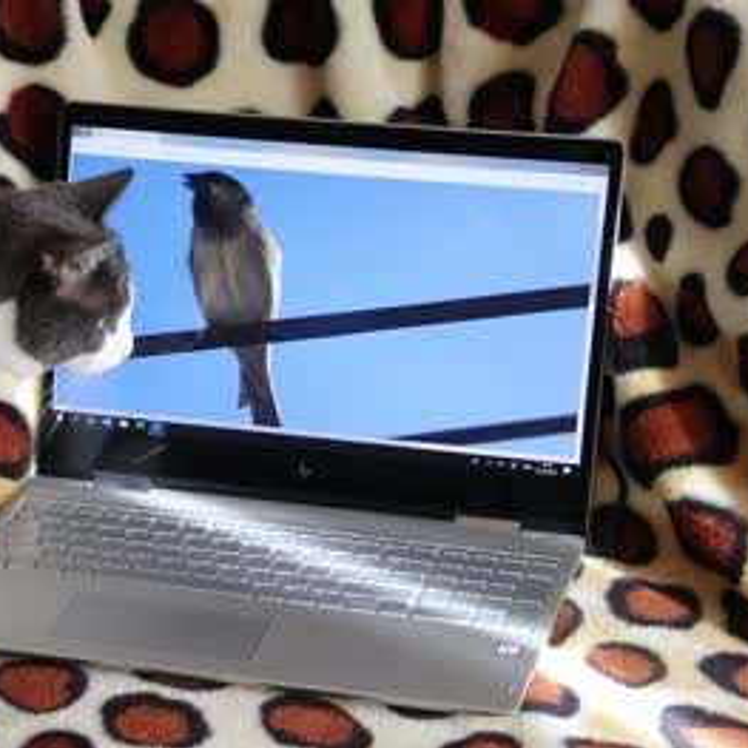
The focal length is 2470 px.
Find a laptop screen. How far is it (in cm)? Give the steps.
Location: (348, 297)
Opposite edges: (137, 274), (592, 319)
Apparent size = sqrt((592 - 137)**2 + (319 - 274)**2) = 457 px
Physical size ~ 28.6 cm
Distance from the camera = focal length * physical size / apparent size = 2470 * 28.6 / 457 = 154.6 cm
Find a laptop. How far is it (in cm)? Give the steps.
Location: (319, 410)
Opposite edges: (92, 655), (575, 137)
Apparent size = sqrt((575 - 92)**2 + (655 - 137)**2) = 708 px
Physical size ~ 43.9 cm
Distance from the camera = focal length * physical size / apparent size = 2470 * 43.9 / 708 = 153.2 cm
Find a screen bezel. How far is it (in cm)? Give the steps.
Location: (339, 456)
Opposite edges: (44, 382), (601, 359)
Apparent size = sqrt((601 - 44)**2 + (382 - 359)**2) = 557 px
Physical size ~ 35.2 cm
Distance from the camera = focal length * physical size / apparent size = 2470 * 35.2 / 557 = 156.1 cm
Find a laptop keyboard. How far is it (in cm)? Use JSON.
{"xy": [277, 561], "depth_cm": 149.6}
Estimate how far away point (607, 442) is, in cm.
156.9
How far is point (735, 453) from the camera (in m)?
1.503
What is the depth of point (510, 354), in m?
1.519
